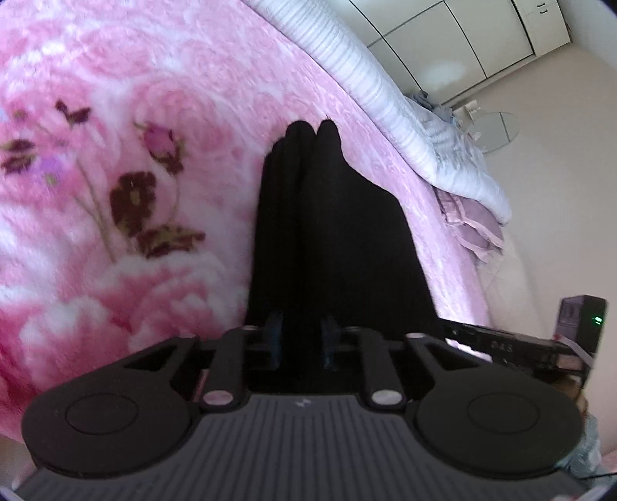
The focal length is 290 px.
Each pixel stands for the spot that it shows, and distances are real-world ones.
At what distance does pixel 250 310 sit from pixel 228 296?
0.054 feet

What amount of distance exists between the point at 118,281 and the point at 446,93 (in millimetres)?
2796

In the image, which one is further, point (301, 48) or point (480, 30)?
point (480, 30)

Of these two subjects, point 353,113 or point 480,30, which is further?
point 480,30

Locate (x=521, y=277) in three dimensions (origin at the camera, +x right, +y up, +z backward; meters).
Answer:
(1.073, -0.150, -1.101)

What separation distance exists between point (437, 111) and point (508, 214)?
1017 millimetres

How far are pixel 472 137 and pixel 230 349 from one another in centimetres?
231.9

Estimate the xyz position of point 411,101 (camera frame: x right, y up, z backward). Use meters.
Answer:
(0.599, 0.795, -1.353)

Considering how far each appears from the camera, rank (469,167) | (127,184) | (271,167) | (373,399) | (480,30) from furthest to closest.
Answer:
(480,30) > (469,167) > (271,167) > (127,184) > (373,399)

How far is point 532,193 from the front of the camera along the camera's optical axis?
135.5 cm

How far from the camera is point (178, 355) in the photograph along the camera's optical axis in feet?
0.253

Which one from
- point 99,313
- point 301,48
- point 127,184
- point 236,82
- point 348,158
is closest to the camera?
point 99,313

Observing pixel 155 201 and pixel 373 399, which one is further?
pixel 155 201

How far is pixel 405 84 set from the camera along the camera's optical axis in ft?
6.768

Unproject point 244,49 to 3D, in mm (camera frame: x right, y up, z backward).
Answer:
(-98, 336, -398)

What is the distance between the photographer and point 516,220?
135.3cm

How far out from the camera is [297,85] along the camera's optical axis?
0.497 metres

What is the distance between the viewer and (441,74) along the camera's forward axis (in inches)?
76.47

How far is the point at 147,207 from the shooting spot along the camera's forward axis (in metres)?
0.153

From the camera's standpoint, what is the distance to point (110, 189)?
13.6cm

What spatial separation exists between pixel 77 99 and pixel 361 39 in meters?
2.295

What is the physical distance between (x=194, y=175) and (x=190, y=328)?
0.113 m

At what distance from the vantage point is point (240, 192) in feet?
0.761
